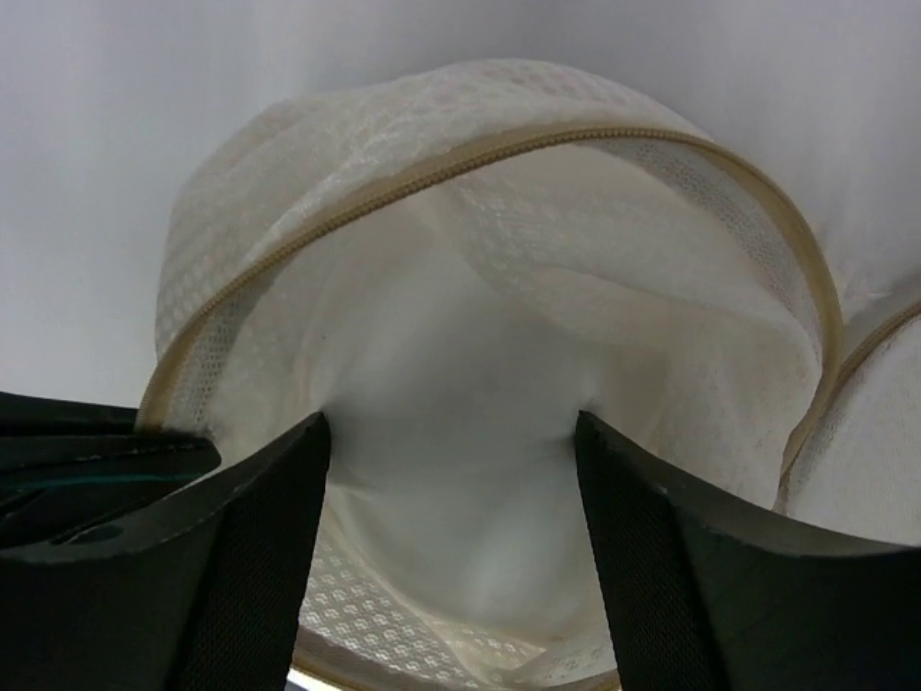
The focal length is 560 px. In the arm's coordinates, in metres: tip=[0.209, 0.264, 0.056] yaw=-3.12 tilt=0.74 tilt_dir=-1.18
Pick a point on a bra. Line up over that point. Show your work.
Bra: at (446, 331)
Going straight down, the gripper lands at: (450, 425)
Error right in the picture ≈ 0.005 m
Error up in the picture ≈ 0.028 m
Picture right, in the arm's axes = (cos(yaw), sin(yaw)) = (cos(-3.12), sin(-3.12)) = (-1.000, -0.022)
Picture up, in the arm's axes = (-sin(yaw), cos(yaw)) = (0.022, -1.000)
Move = error right · picture right + error up · picture up = 0.005 · (-1.000, -0.022) + 0.028 · (0.022, -1.000) = (-0.004, -0.028) m
New position = tip + move = (0.209, 0.264) + (-0.004, -0.028) = (0.205, 0.236) m
Length of the move = √((-0.004)² + (-0.028)²) = 0.028 m
Already lined up (within 0.02 m)? 0.028 ≥ 0.02, so no
